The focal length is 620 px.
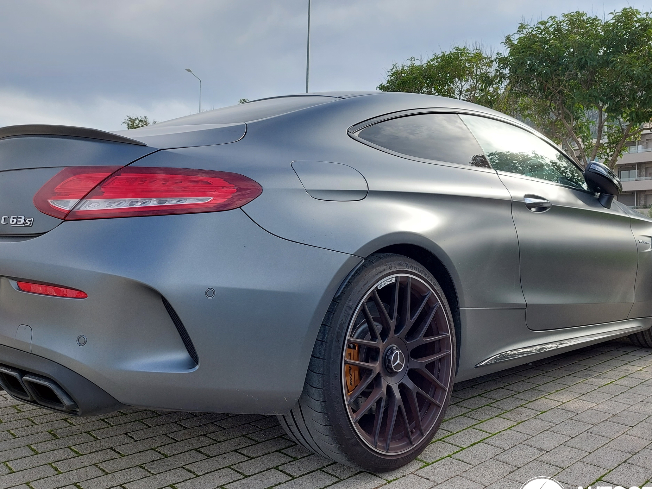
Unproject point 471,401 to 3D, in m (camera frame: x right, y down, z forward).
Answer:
(0.77, 0.84, 3.36)

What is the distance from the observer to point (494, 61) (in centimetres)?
1894

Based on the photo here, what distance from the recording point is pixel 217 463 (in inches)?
96.3

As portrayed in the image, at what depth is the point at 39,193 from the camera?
2.06 meters

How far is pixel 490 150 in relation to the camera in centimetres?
319

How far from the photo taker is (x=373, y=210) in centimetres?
230

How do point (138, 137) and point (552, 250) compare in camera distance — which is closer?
point (138, 137)

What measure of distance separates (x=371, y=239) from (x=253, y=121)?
62 cm

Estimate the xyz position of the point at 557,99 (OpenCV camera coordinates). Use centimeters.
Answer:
(632, -396, 1707)

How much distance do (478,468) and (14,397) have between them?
5.65 feet

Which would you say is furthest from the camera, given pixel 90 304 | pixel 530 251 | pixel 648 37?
pixel 648 37

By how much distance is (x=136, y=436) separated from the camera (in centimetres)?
274

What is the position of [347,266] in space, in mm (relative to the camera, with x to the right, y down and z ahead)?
(76, 76, 2169)

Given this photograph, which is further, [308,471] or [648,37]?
[648,37]

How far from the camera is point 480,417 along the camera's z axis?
3083 millimetres

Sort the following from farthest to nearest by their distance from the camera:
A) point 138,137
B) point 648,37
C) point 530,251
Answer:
point 648,37, point 530,251, point 138,137

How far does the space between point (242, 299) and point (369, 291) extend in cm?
52

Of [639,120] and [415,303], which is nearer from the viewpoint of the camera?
[415,303]

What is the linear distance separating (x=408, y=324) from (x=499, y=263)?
2.28 ft

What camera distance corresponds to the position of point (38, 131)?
2.16m

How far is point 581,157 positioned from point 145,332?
20.1m

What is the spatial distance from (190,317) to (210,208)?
35 centimetres

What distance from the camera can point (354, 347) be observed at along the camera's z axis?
91.0 inches
